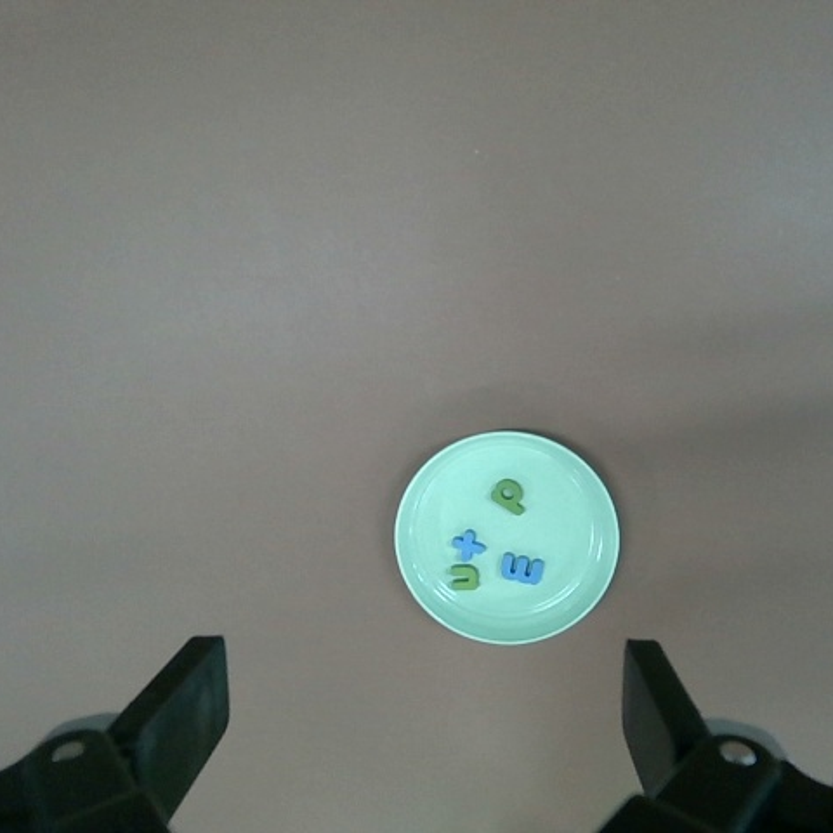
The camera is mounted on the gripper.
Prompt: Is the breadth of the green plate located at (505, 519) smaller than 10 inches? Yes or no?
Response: yes

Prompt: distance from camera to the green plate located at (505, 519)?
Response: Somewhere near 61.9 centimeters.

